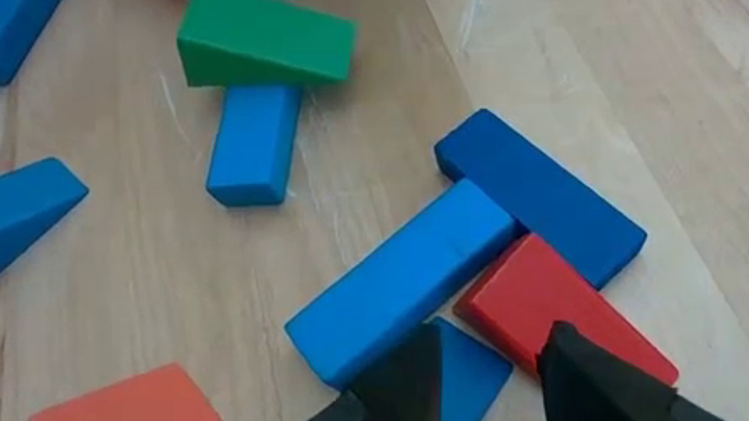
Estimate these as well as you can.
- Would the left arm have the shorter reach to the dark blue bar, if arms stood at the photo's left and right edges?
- No.
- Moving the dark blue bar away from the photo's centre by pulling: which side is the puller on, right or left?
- Right.
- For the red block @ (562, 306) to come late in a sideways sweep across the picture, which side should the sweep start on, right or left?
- Left.
